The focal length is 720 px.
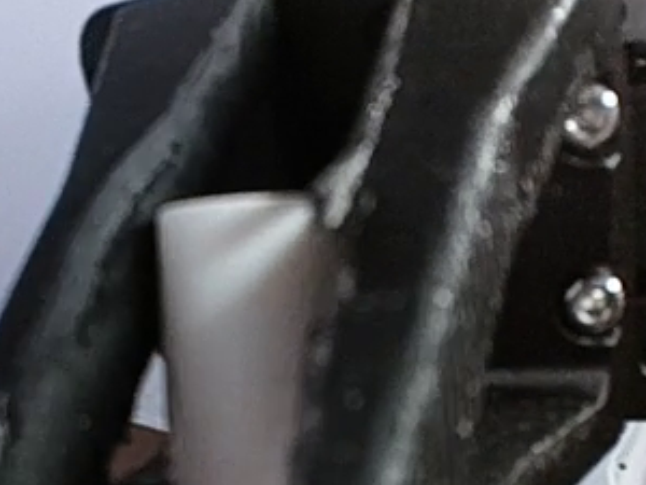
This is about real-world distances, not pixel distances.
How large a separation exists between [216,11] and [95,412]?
0.152ft

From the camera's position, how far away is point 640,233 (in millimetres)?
93

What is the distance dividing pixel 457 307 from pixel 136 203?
23mm

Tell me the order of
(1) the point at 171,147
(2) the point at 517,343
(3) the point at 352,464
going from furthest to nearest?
(2) the point at 517,343, (1) the point at 171,147, (3) the point at 352,464

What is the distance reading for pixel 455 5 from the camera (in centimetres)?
5.9

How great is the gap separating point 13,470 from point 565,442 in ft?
0.195

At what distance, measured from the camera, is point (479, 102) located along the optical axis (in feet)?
0.158

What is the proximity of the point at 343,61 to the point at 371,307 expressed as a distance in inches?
1.75

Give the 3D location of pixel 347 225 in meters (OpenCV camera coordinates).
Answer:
(0.001, -0.001, 0.043)

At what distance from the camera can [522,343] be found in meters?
0.081

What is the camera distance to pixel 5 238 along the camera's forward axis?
68.7cm

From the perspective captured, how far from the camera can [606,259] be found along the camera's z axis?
3.05 inches

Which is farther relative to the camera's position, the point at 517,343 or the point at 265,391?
the point at 517,343

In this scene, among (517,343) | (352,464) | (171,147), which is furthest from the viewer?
(517,343)

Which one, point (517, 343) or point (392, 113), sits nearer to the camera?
point (392, 113)

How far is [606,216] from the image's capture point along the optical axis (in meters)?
0.076

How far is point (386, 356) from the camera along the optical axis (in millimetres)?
36

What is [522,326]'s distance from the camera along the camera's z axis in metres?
0.081

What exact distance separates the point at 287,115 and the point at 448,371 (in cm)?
4.7

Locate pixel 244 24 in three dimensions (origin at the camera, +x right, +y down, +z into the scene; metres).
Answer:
(-0.008, -0.022, 0.070)

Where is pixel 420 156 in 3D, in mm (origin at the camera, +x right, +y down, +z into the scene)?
(6, -5, 45)
